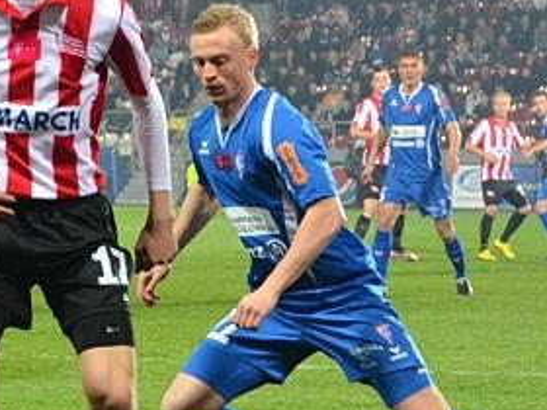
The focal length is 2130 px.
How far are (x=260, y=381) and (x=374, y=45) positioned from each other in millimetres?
43933

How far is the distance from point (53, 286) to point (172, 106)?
43.5 metres

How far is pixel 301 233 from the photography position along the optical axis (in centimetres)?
732

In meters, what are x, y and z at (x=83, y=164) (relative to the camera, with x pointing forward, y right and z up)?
(6.76, -0.61, 0.13)

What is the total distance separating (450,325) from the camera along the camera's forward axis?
17193mm

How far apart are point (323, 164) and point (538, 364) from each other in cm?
688

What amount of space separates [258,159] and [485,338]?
337 inches

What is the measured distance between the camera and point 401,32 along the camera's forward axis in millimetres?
51847

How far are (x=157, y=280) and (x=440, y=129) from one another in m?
14.6

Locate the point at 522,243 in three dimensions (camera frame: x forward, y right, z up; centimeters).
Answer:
(3267, 377, -58)

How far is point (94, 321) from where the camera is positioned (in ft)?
22.0

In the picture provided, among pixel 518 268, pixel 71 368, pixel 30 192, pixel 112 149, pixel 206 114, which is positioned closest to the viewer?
pixel 30 192

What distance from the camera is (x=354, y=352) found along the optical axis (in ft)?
25.0

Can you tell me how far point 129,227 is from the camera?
34.0 m

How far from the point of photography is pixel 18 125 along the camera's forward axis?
6.67 metres

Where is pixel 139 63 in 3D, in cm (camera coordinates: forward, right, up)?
(691, -43, 46)

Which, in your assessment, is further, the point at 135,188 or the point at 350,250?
the point at 135,188

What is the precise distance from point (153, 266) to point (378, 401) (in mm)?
4920

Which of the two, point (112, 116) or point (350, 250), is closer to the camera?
point (350, 250)

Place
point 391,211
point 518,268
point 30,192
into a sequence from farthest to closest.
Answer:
point 518,268, point 391,211, point 30,192

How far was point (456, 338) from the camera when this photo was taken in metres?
15.9

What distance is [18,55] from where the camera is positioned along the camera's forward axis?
6659 mm

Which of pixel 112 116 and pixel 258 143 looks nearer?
pixel 258 143
